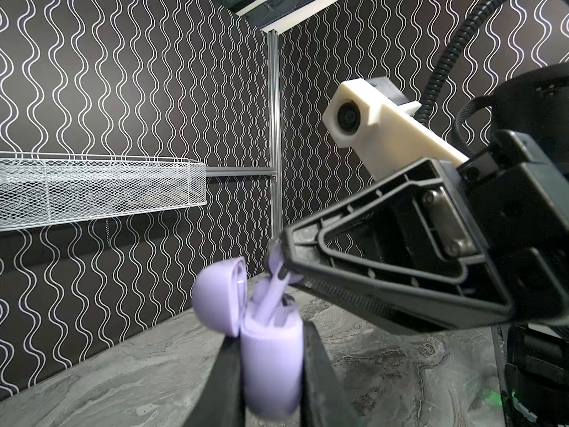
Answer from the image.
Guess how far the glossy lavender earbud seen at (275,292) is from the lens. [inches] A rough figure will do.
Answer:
approx. 3 inches
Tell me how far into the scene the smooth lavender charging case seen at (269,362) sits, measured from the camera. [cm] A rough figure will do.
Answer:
approx. 7 centimeters
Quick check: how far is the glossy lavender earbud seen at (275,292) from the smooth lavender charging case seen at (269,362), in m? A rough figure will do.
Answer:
approx. 0.02 meters
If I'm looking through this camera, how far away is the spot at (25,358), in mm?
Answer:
approx. 483 millimeters
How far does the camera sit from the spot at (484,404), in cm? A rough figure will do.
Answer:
approx. 44 centimeters
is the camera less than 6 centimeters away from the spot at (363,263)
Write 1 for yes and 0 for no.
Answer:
0
